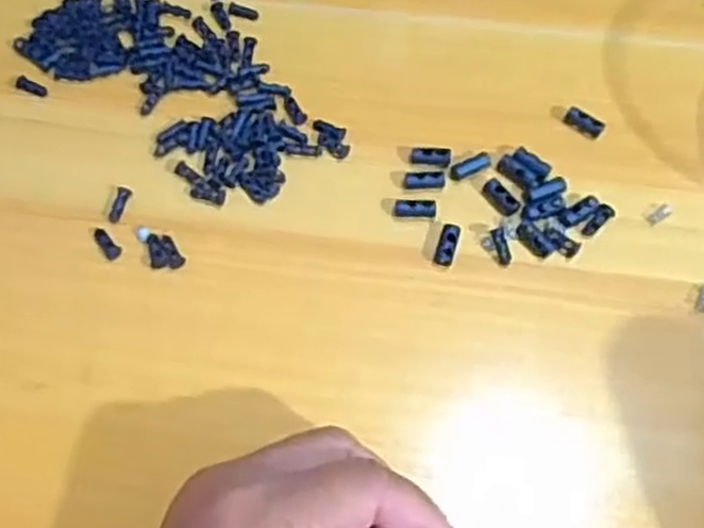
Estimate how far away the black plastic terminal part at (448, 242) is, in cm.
36.5
